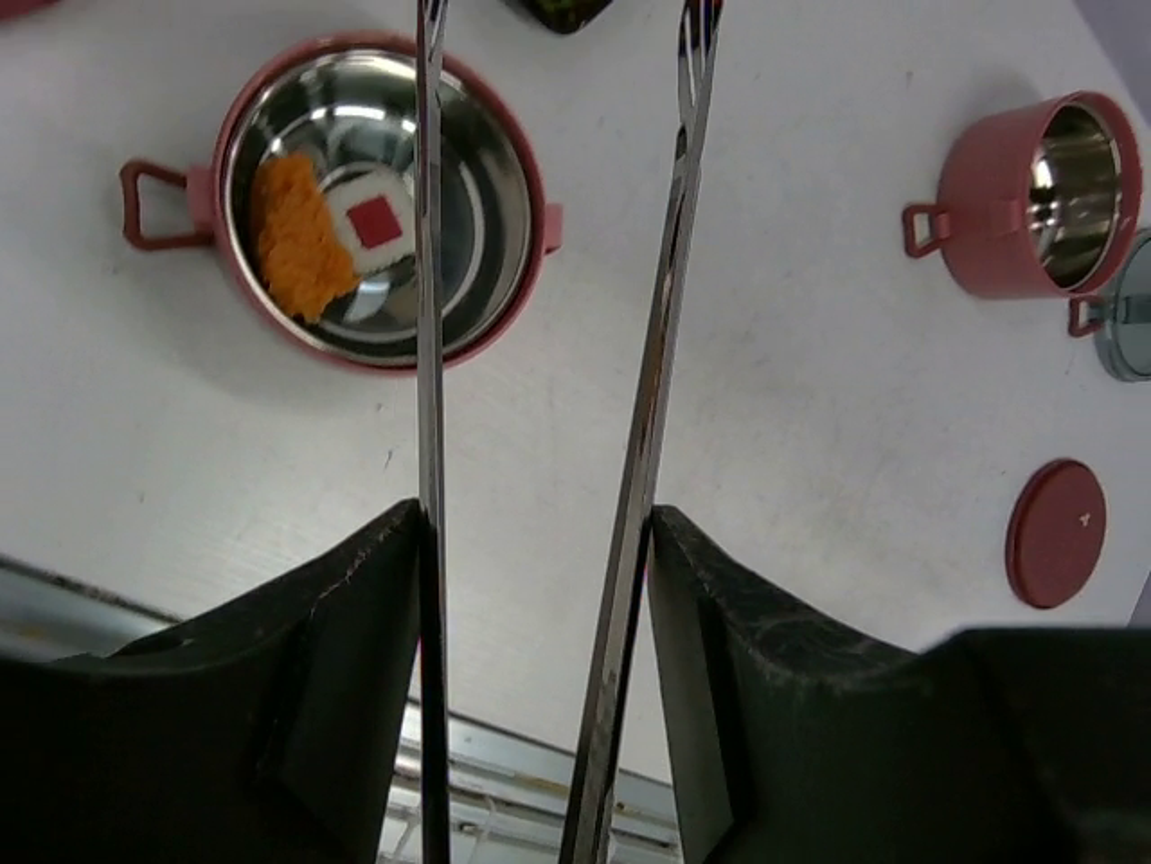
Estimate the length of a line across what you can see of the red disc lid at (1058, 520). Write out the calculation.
Actual size ≈ 14.1 cm
Edge pixels: (1037, 607), (1074, 461)
Apparent size = sqrt((1074 - 1037)^2 + (607 - 461)^2) = 151 px
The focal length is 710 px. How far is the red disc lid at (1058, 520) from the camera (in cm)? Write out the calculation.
Distance = focal length * actual size / apparent size = 710 * 14.1 / 151 = 66.3 cm
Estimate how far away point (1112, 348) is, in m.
0.64
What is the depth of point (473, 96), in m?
0.32
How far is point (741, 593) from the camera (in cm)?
9.4
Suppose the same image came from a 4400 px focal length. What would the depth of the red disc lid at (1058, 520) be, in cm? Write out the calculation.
Distance = focal length * actual size / apparent size = 4400 * 14.1 / 151 = 410.9 cm
